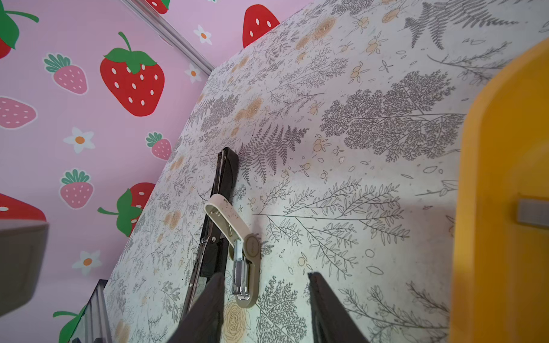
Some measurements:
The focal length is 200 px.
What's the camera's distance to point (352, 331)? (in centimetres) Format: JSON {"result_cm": 6.3}
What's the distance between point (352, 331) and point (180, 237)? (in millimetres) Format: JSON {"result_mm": 373}
